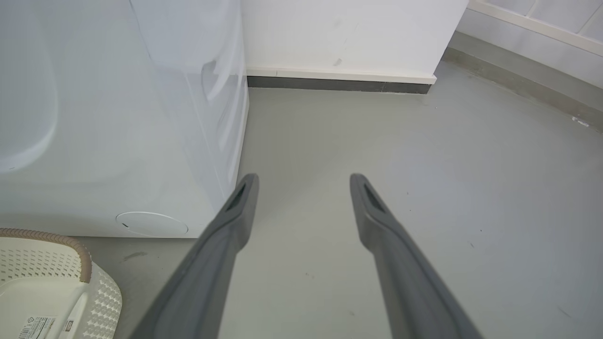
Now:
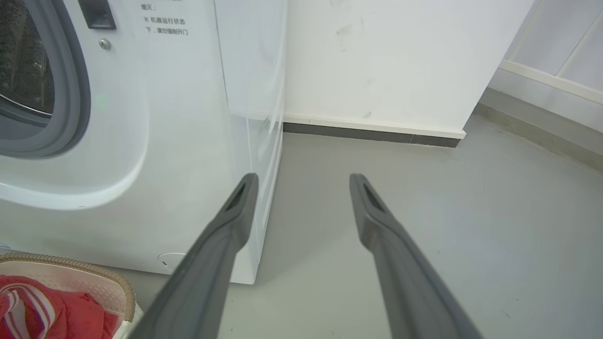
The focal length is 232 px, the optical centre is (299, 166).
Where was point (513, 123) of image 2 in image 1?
[484, 67]
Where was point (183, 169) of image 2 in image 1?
[103, 109]
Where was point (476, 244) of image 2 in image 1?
[443, 184]
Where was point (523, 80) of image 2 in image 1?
[495, 22]
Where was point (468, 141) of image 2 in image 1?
[440, 87]
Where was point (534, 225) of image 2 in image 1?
[499, 164]
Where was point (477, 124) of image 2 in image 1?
[448, 70]
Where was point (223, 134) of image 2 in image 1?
[136, 55]
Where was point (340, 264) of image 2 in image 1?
[312, 213]
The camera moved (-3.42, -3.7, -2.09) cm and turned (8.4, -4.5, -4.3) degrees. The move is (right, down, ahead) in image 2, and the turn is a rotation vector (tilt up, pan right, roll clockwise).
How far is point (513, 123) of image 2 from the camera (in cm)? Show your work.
Same point in image 1: (484, 67)
Lens distortion: too large to triangulate
Depth by eye ≈ 101.5 cm
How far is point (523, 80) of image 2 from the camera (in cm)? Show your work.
Same point in image 1: (495, 22)
Lens distortion: too large to triangulate
Depth by eye ≈ 110.3 cm
